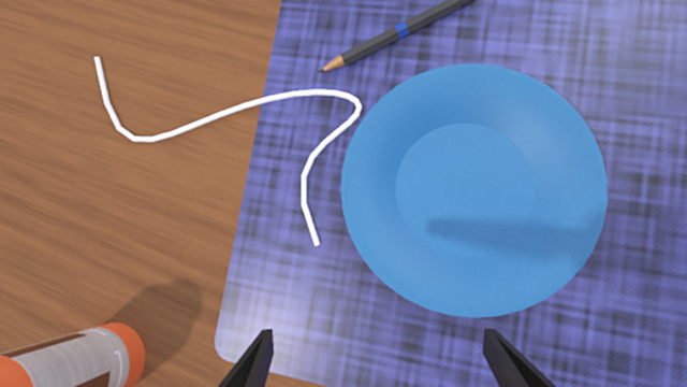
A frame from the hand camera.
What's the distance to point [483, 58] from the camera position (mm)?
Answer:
242 mm.
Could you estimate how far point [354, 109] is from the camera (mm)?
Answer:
252 mm.
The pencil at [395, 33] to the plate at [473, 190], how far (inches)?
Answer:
4.4 in.
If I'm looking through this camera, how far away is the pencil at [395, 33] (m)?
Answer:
0.245 m.
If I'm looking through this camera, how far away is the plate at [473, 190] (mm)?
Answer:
229 mm.
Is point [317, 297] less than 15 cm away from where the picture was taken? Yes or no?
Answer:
No.
